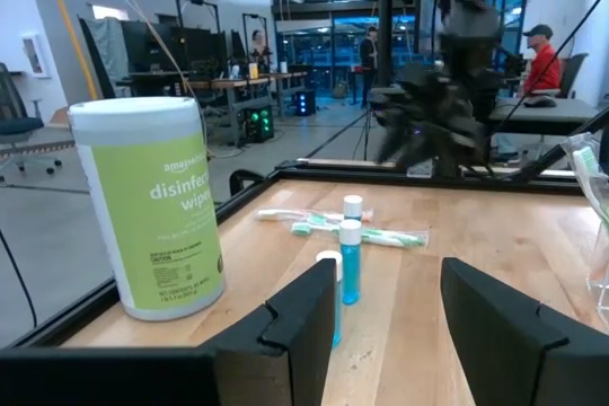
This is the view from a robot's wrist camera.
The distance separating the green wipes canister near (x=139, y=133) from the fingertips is 0.292 m.
